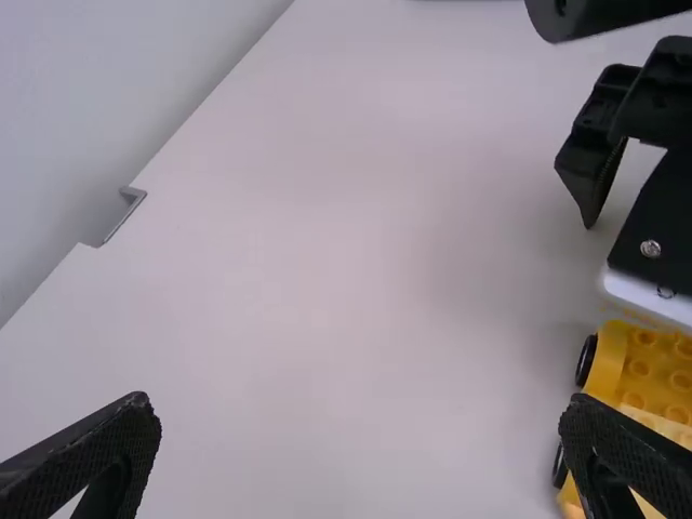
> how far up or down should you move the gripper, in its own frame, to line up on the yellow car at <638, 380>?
The up/down move of the end effector in its own frame that lines it up with the yellow car at <638, 380> is 0.058 metres down.
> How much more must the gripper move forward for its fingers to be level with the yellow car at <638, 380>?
The yellow car at <638, 380> lies ahead of the gripper tips, along the gripper axis, by 0.077 metres.
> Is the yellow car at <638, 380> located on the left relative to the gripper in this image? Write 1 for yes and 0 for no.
0
